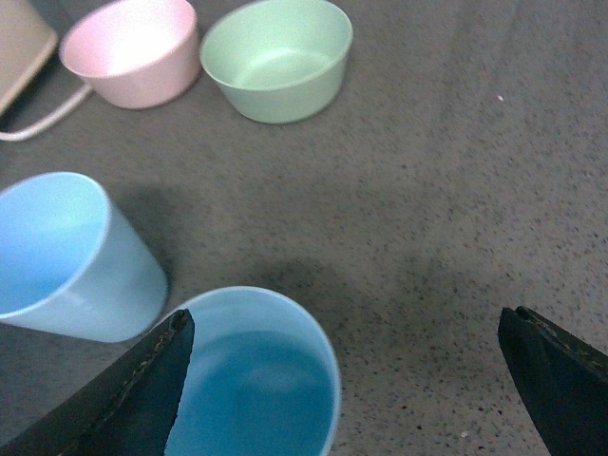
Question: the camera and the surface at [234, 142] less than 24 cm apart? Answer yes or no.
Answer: no

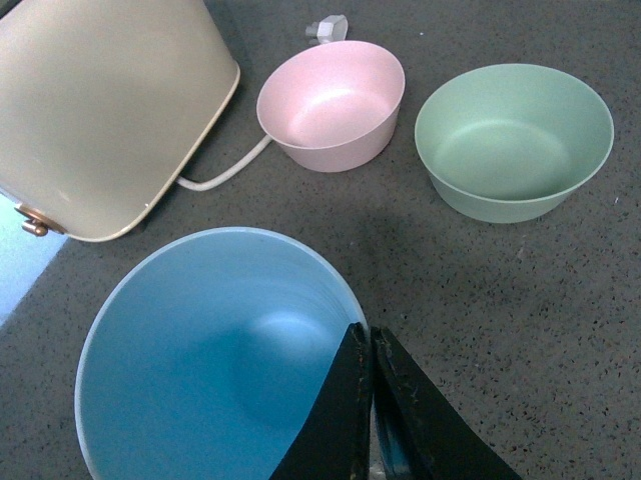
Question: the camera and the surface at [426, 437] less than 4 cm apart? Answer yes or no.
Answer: no

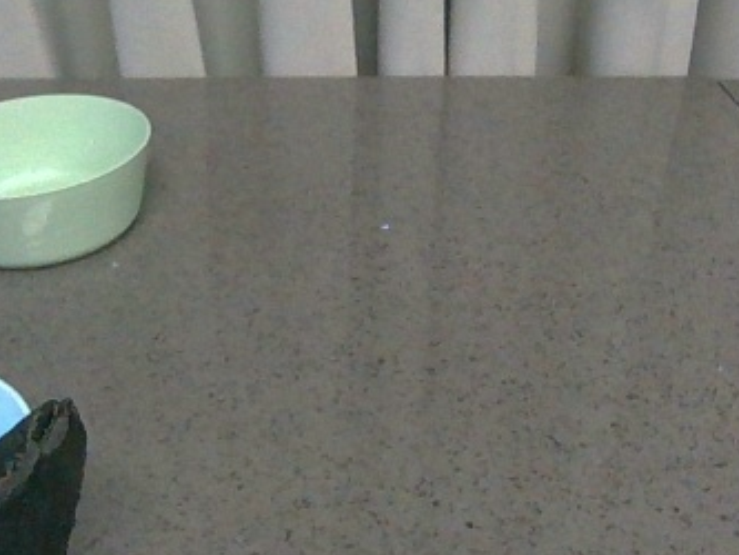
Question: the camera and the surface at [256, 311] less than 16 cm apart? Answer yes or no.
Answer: no

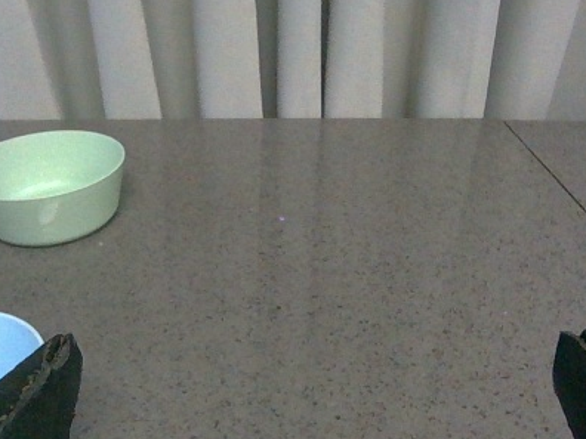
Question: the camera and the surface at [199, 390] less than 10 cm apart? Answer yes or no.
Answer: no

